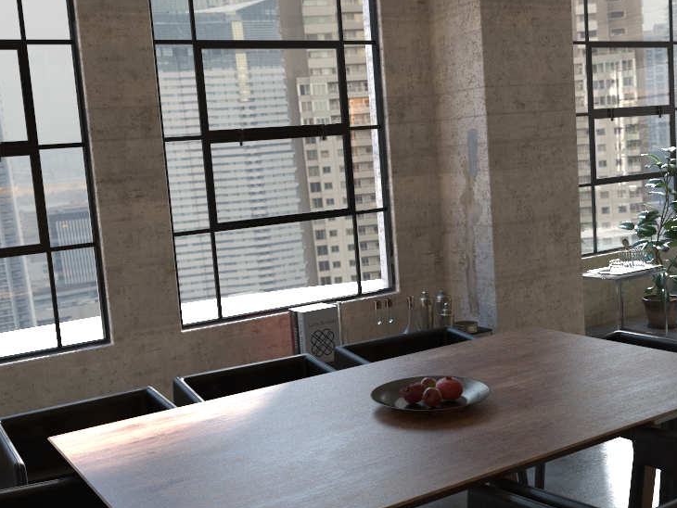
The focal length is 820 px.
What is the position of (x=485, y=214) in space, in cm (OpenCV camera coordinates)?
(108, -29, 607)

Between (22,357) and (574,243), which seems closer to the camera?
(22,357)

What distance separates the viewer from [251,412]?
3.08 m

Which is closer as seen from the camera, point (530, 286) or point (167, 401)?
point (167, 401)

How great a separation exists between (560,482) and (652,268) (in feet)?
11.0

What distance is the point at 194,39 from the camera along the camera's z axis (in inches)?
212

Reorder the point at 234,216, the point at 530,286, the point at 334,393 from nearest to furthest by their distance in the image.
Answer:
the point at 334,393 → the point at 234,216 → the point at 530,286

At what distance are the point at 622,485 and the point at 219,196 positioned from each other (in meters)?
3.07

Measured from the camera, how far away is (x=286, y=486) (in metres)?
2.35

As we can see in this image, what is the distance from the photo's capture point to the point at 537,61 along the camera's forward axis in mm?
6171

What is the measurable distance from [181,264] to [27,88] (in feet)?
4.79

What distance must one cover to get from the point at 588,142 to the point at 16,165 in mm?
4915

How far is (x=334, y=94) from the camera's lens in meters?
6.00

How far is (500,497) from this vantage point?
91.4 inches

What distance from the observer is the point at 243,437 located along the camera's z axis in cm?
281

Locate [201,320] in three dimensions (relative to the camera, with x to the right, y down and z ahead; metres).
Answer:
(-0.93, 0.45, 5.55)

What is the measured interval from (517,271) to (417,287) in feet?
2.53

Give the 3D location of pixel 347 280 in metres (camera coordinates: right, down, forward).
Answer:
(0.06, 0.20, 6.16)

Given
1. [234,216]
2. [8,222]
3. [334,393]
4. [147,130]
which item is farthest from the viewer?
[234,216]

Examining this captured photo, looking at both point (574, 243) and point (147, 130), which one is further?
point (574, 243)

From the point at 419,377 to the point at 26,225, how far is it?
2847 mm

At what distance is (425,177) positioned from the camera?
6.40m

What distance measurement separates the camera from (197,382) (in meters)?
3.78
